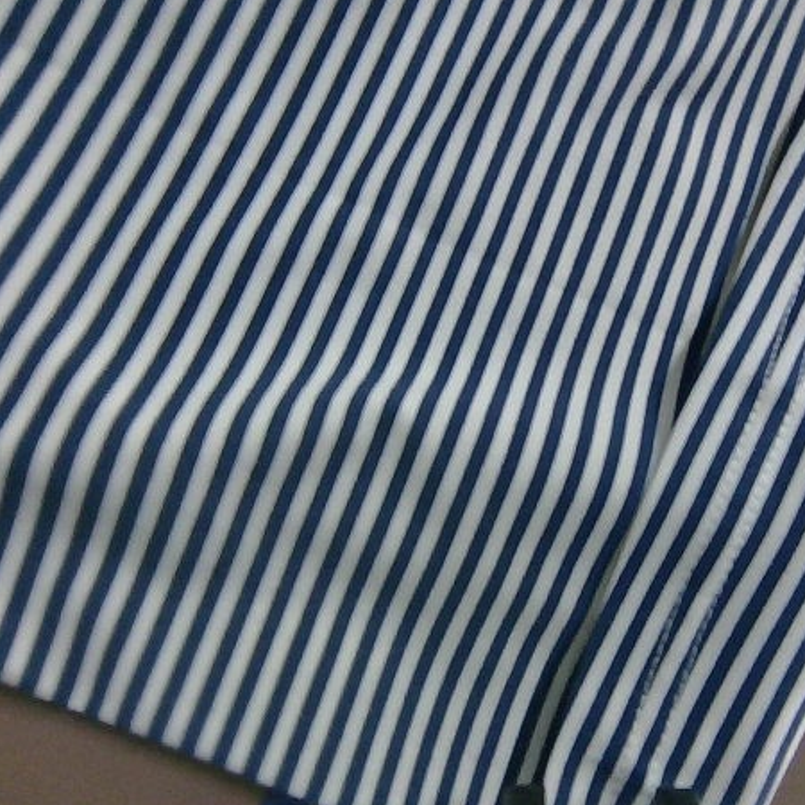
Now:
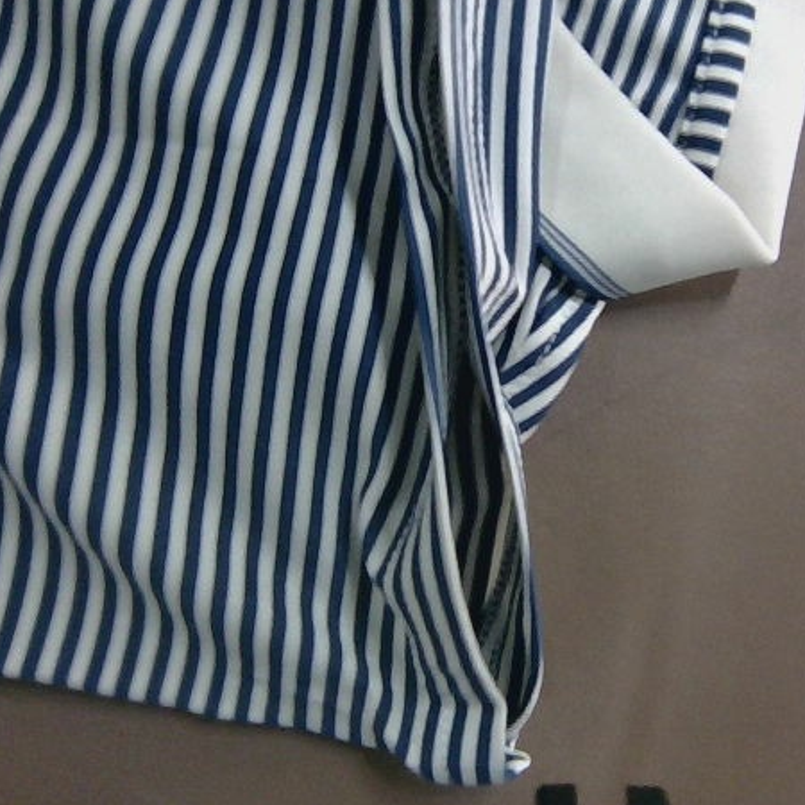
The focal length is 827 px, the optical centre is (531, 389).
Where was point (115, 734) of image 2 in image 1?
out of view
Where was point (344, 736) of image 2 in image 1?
out of view
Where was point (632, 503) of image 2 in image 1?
out of view
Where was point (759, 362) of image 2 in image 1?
out of view
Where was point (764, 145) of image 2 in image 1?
out of view
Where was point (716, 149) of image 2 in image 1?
out of view
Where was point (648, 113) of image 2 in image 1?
out of view
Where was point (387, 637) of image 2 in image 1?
out of view
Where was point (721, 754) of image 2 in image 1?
out of view
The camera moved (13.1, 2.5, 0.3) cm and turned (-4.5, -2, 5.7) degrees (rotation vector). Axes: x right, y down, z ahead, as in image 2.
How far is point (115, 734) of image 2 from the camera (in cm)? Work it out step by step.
Match in image 1: out of view, so can't triangulate
Depth ~ 18.1 cm
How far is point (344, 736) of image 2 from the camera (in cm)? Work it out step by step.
Match in image 1: out of view, so can't triangulate
Depth ~ 18.5 cm
